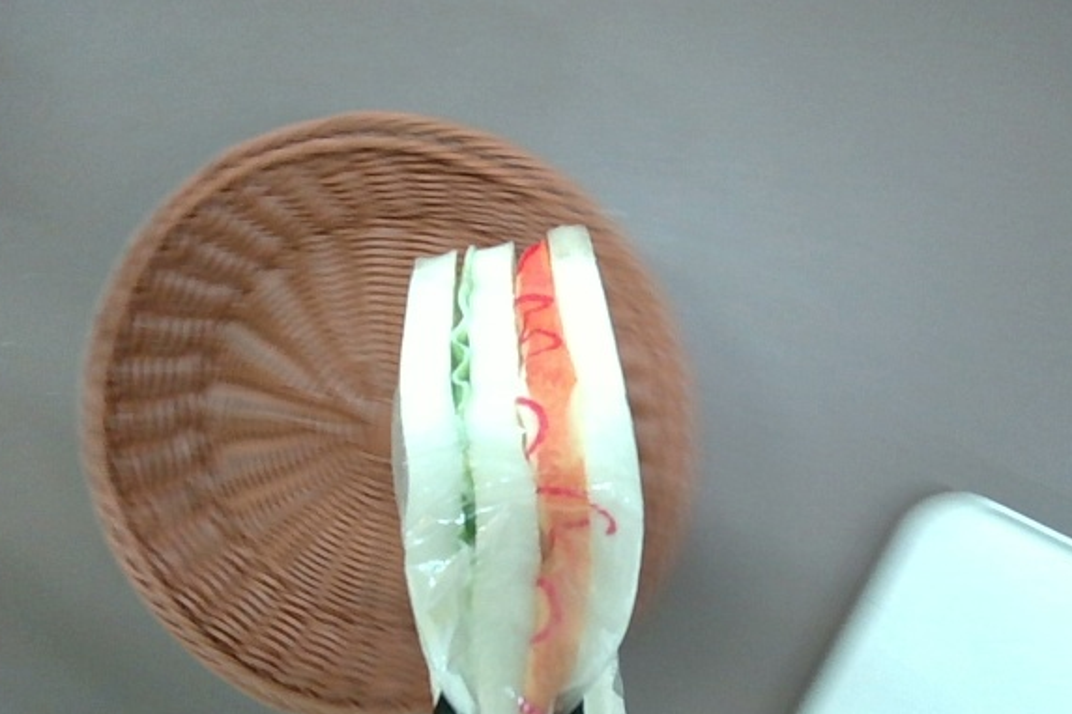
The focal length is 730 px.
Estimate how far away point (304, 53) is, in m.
0.372
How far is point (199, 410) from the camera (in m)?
0.383
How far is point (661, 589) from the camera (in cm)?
39.4
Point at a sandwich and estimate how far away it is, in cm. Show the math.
Position in the image: (519, 511)
Endpoints: (407, 573), (642, 550)
Apparent span = √((642 - 407)² + (573 - 550)²) = 236 px
Actual span ≈ 4.8 cm
Depth = focal length × actual span / apparent span = 730 × 4.8 / 236 = 14.8 cm
